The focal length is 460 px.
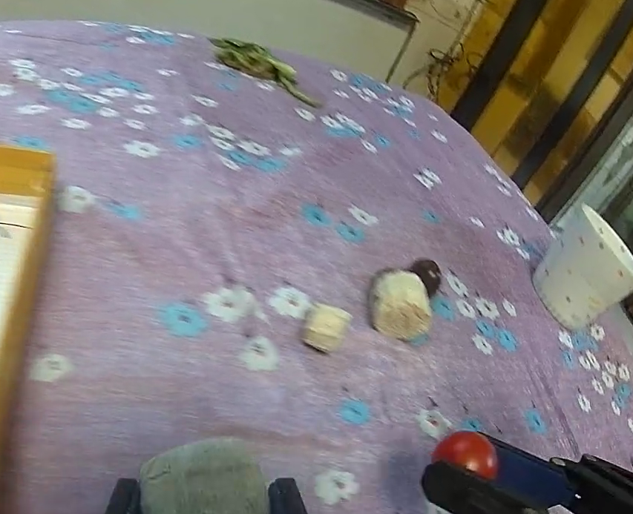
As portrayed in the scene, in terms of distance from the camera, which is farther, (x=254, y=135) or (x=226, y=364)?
(x=254, y=135)

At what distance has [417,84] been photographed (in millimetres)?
1549

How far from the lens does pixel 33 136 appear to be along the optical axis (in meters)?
0.291

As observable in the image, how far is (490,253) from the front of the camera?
17.89 inches

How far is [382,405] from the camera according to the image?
0.794 ft

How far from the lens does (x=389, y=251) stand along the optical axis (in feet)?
1.168

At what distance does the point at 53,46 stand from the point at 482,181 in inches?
22.03

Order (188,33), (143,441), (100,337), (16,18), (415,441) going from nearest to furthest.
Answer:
(143,441)
(100,337)
(415,441)
(188,33)
(16,18)

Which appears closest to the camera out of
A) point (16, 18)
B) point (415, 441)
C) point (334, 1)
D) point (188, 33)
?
point (415, 441)

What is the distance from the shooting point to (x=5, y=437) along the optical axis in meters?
0.140

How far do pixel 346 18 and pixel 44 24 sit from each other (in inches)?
40.35

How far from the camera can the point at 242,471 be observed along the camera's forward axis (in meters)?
0.097

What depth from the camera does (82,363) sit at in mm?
181

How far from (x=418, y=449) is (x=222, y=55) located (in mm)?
498

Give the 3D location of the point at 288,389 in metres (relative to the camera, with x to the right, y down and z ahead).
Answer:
(-0.013, 0.066, 0.220)

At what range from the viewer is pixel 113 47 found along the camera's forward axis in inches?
18.69

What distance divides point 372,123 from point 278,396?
1.466ft

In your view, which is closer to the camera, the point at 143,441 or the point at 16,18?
the point at 143,441

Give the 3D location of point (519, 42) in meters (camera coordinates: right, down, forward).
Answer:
(0.700, -0.736, 1.288)

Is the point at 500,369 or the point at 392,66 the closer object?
the point at 500,369

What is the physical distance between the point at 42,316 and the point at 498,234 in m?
0.467

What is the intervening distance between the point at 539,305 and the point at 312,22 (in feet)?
3.747

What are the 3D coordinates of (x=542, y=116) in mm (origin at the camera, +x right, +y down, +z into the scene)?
(768, -504, 1347)
